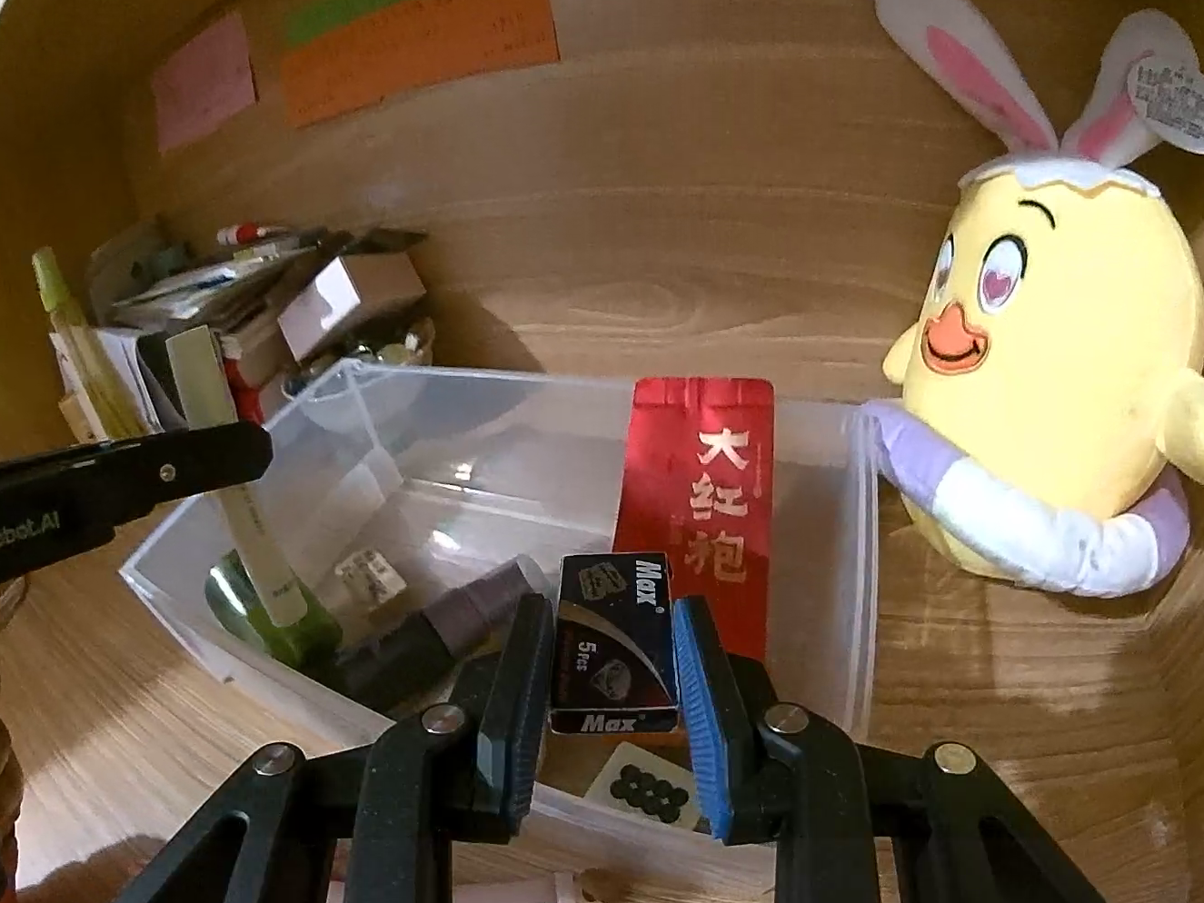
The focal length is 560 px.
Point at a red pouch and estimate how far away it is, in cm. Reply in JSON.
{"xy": [700, 435], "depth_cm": 20.2}
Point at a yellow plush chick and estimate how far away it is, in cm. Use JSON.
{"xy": [1053, 345], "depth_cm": 13.4}
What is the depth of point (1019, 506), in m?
0.139
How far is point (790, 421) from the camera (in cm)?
20.5
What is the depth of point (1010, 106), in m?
0.154
